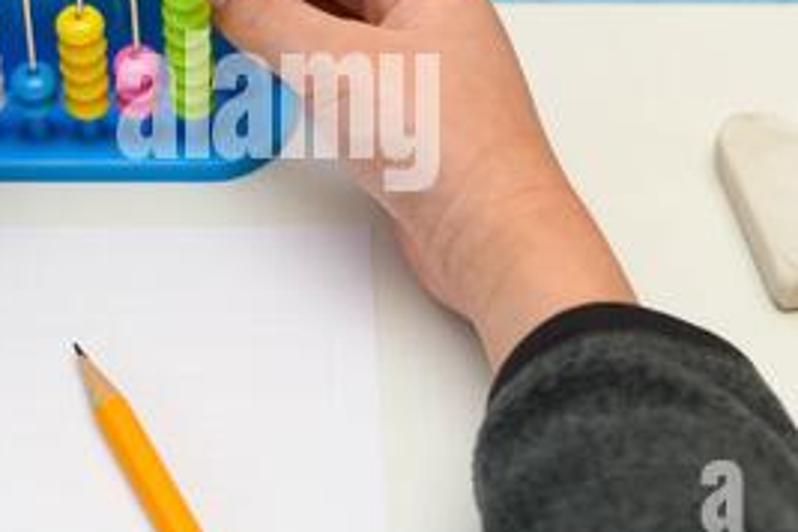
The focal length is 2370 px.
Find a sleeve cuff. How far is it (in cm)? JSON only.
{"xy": [602, 324], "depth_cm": 58.1}
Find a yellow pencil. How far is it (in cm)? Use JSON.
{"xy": [144, 470], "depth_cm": 60.0}
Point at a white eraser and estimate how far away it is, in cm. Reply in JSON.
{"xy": [787, 213], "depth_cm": 65.2}
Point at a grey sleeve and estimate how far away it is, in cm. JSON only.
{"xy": [644, 452], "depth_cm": 55.4}
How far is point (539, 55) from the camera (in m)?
0.712
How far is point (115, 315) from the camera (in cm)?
64.2
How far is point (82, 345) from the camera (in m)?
0.634
